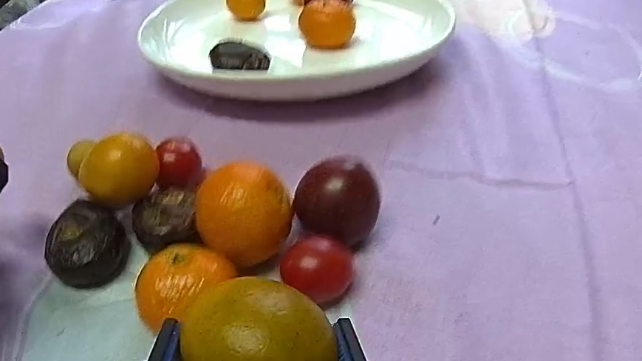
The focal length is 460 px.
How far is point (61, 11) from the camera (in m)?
0.517
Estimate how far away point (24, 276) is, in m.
0.221
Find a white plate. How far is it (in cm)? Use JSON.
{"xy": [402, 18], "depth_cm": 36.3}
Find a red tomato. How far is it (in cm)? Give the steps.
Position in the image: (320, 268)
Edge pixels: (289, 248), (349, 285)
Apparent size = sqrt((349 - 289)^2 + (285 - 248)^2) = 70 px
Physical size: about 2.9 cm
Distance = focal length * physical size / apparent size = 460 * 2.9 / 70 = 19.1 cm
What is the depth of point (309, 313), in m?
0.109
